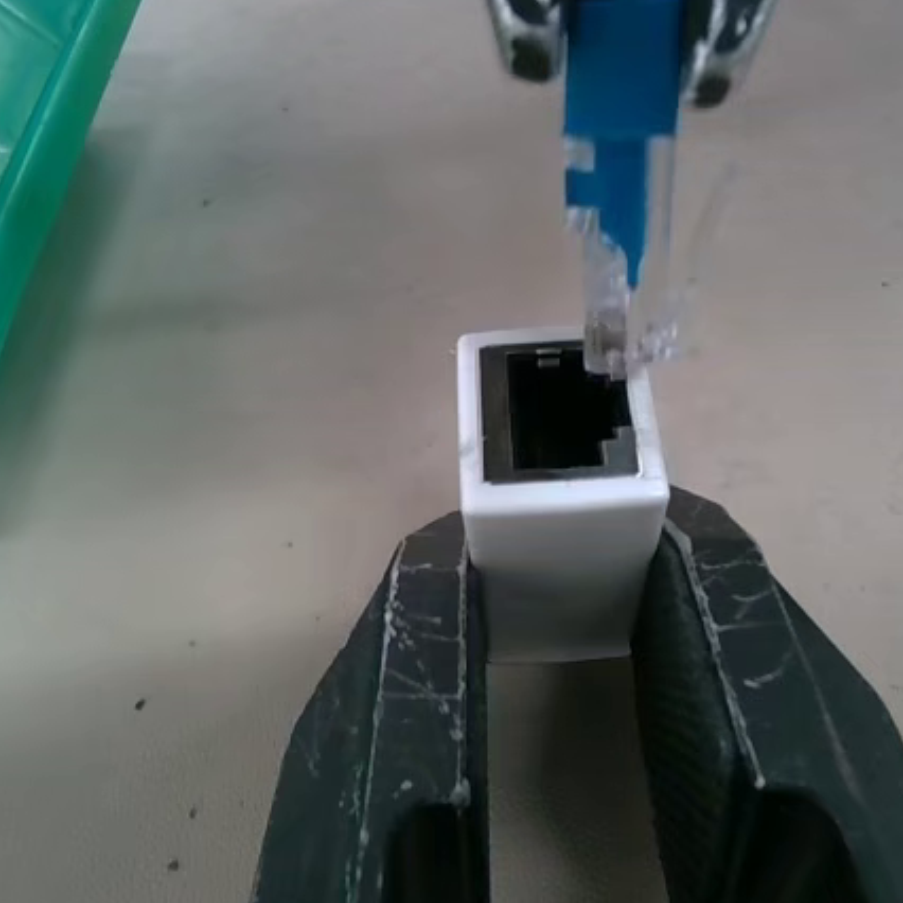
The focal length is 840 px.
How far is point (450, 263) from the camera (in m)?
0.140
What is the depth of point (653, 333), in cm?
7.6
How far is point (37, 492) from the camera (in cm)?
12.4
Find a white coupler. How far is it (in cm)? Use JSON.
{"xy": [554, 494], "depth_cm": 7.5}
